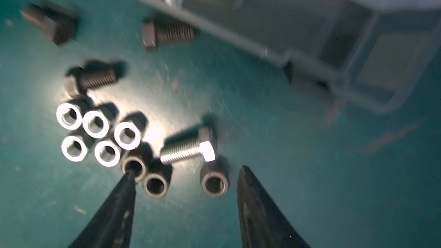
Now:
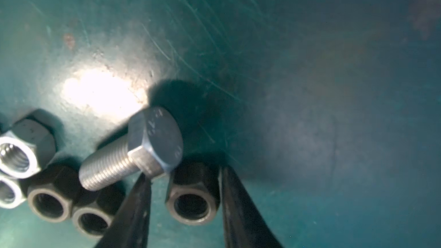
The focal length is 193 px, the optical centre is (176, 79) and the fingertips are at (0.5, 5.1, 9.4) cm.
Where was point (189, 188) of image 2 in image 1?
[217, 173]
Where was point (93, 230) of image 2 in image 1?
[151, 191]
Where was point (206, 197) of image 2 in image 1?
[224, 180]
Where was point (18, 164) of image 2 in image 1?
[125, 140]
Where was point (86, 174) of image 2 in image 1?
[166, 153]
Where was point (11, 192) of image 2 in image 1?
[112, 156]
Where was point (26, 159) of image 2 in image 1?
[129, 138]
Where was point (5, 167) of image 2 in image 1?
[119, 140]
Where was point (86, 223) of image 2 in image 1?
[149, 185]
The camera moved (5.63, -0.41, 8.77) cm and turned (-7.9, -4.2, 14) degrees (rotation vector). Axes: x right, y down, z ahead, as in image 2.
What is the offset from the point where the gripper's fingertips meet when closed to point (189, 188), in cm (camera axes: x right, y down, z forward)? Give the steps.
In image 1: (217, 173)
Lens distortion: small
Corrected for the turn = (217, 173) rotated by (7.9, 4.2, -14) degrees = (247, 130)
Shift in x = 247 - 189 = 58 px
Pixels from centre = 247 - 176 = 71 px
Depth = (focal length × move right - pixels from centre × move ahead) / shift = (193 × 5.63 - 71 × 8.77) / 58 = (1086.59 - 622.67) / 58 = 463.92 / 58 = 8.0 cm
Right of the camera ≈ 0.5 cm
Down from the camera ≈ 4.3 cm
Offset = (right, down, depth) - fingertips = (0.5, 4.3, 8.0) - (0.5, 5.1, 9.4) = (0.0, -0.8, -1.4) cm
Would closing now pinch that exact spot? maybe
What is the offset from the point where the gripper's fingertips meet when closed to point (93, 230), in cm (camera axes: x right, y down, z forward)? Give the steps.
In image 1: (151, 191)
Lens distortion: small
Corrected for the turn = (151, 191) rotated by (7.9, 4.2, -14) degrees = (189, 159)
Shift in x = 189 - 93 = 96 px
Pixels from centre = 189 - 176 = 13 px
Depth = (focal length × move right - pixels from centre × move ahead) / shift = (193 × 5.63 - 13 × 8.77) / 96 = (1086.59 - 114.01) / 96 = 972.58 / 96 = 10.1 cm
Right of the camera ≈ -4.4 cm
Down from the camera ≈ 7.4 cm
Offset = (right, down, depth) - fingertips = (-4.4, 7.4, 10.1) - (0.5, 5.1, 9.4) = (-4.9, 2.3, 0.7) cm
Would closing now pinch that exact spot? no
